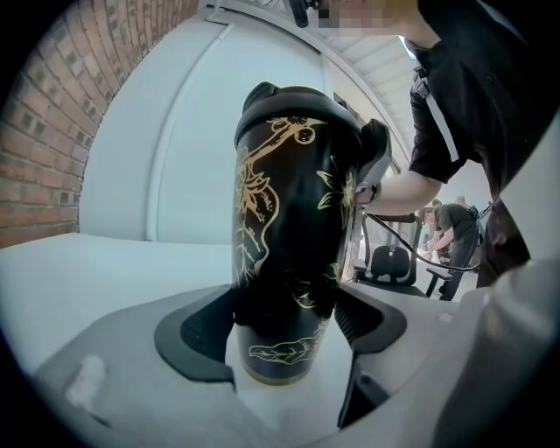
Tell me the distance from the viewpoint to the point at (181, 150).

17.0 inches

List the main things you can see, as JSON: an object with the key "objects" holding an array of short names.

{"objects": ["black and gold tumbler", "gripper jaws", "white surface", "brick wall", "person in black close by", "person bending in the background", "black chair"]}

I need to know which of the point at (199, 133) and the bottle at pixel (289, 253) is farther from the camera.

The point at (199, 133)

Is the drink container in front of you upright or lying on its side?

Upright

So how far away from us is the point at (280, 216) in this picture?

2.8 inches

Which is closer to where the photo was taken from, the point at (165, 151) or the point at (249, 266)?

The point at (249, 266)

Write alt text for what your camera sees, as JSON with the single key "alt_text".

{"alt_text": "Fisheye view of a black tumbler with gold botangical line art between dark gripper jaws, with people in black clothing, a chair and a brick wall behind."}

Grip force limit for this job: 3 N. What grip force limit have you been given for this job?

My grip force limit for this job is 3 N.

